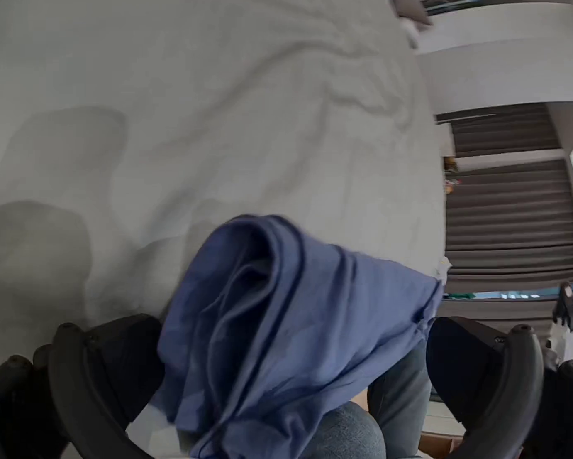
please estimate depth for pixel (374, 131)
In this image, the depth of pixel (374, 131) is roughly 31.1 centimetres.
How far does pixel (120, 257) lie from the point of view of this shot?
The camera is separated from pixel (120, 257) by 9.3 centimetres.
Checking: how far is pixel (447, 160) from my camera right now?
The image puts pixel (447, 160) at a depth of 190.5 centimetres.
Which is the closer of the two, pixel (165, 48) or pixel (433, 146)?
Pixel (165, 48) and pixel (433, 146) differ in depth, and the closer of them is pixel (165, 48).
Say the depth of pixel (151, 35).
Along the camera's viewing axis, pixel (151, 35) is 8.7 centimetres out.
